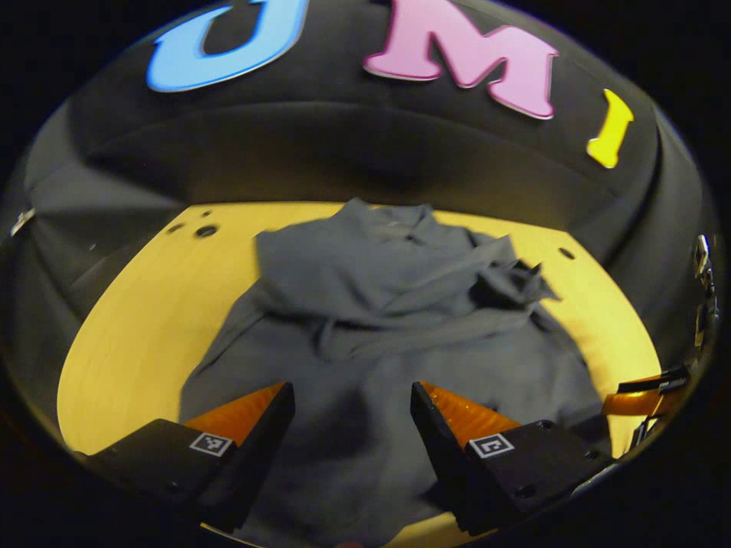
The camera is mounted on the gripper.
1. How much more distant than the spot at pixel (408, 343) is the spot at pixel (431, 138)?
4.6 in
2. How much more distant than the spot at pixel (378, 433) is the spot at pixel (264, 381)?
1.4 in
3. is the spot at pixel (193, 177) more distant from the lens than the spot at pixel (485, 374)
(Y/N)
Y
4. What is the true 3D distance from the spot at pixel (485, 374) to the spot at pixel (381, 144)?
16.1 in
5. What's the distance to the spot at pixel (381, 144) from the camera position?
14.6 in
